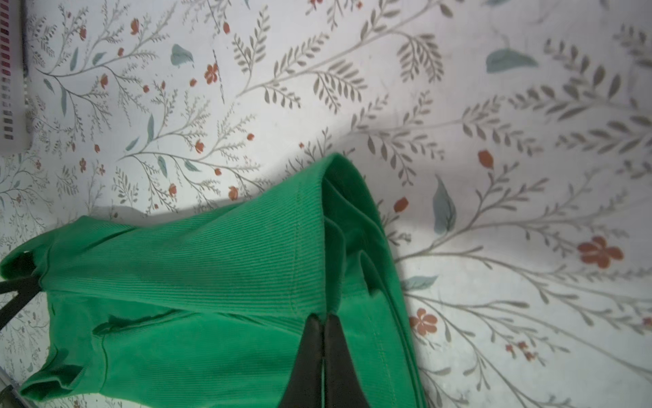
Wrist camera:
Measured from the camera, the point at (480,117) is 12.7 cm away.
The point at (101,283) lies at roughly 21.3 cm from the camera.
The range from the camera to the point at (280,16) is 17.3 cm.
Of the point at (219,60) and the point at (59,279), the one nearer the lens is the point at (219,60).
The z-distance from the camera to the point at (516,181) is 12.1 cm.
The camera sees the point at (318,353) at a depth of 7.1 cm.
